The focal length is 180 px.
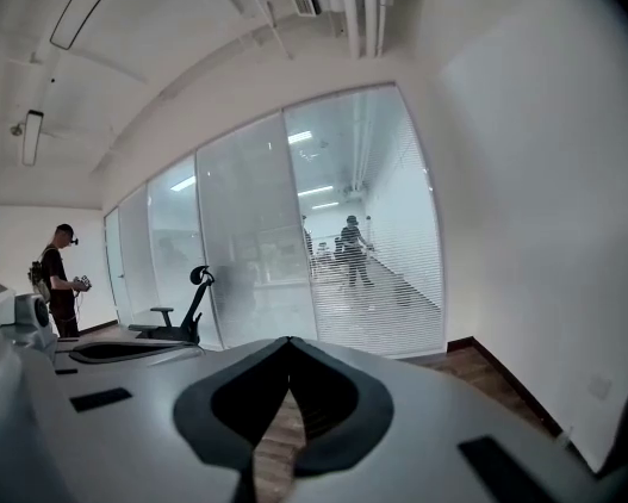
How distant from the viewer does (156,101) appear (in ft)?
5.611

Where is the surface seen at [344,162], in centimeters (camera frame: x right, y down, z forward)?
(26.4, -72.1, 138.0)

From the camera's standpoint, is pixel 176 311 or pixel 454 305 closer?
pixel 454 305

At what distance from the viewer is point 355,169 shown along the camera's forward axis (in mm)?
1369

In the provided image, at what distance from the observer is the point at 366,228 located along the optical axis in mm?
1387

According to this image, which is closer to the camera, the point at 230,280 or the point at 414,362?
the point at 414,362

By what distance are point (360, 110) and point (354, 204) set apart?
0.855m

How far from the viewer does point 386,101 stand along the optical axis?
49.48 inches

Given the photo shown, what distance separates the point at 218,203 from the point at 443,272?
2120 mm

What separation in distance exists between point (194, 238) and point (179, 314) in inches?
41.47

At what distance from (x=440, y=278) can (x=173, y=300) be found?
290.4 cm

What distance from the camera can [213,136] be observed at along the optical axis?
62.87 inches

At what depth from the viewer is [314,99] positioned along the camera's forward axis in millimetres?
1366

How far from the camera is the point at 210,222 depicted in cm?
167.6

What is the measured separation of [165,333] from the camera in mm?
1158

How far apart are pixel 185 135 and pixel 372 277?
2681 mm

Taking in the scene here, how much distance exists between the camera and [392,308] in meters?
1.381

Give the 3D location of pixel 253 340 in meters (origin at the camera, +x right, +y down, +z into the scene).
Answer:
(-0.604, 0.916, 1.667)

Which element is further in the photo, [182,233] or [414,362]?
[182,233]

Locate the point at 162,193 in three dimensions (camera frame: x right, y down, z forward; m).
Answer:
(-1.988, -0.772, 1.831)

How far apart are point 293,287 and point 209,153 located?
1.718m
